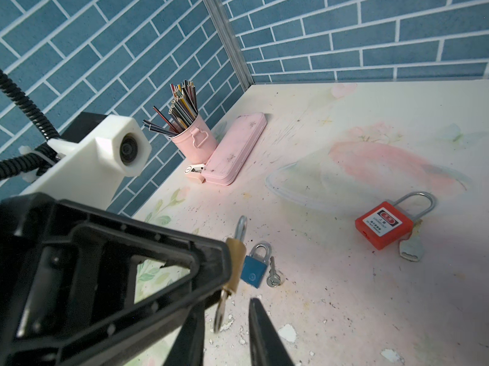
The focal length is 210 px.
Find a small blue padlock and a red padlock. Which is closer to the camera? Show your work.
Small blue padlock: pixel (255, 263), depth ≈ 31.5 cm
Red padlock: pixel (384, 225), depth ≈ 25.4 cm
Depths: 25.4 < 31.5
Closer: red padlock
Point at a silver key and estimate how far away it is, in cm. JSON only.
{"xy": [274, 281], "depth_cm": 30.0}
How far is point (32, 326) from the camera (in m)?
0.068
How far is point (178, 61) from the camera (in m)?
0.597
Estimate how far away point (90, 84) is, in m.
0.494
